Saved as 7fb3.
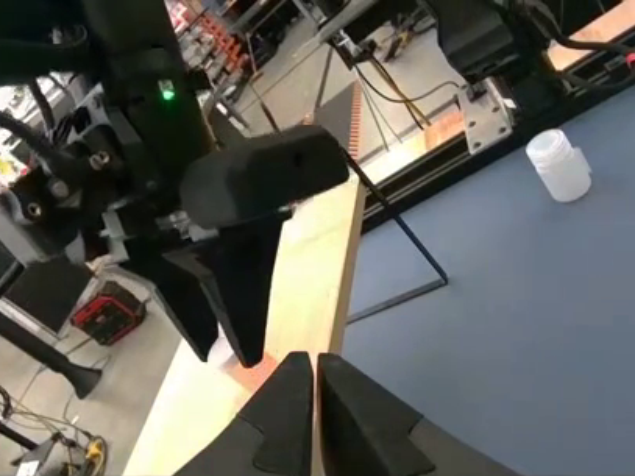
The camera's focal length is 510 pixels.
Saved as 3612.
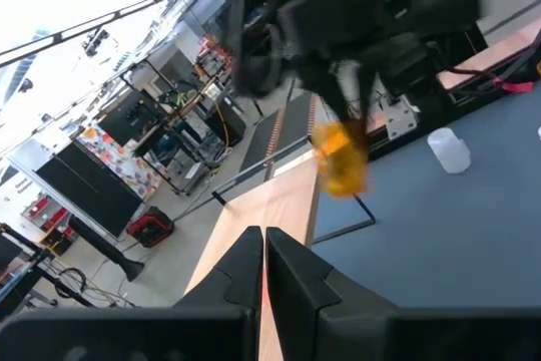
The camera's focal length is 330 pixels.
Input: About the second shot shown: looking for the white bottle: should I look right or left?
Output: right
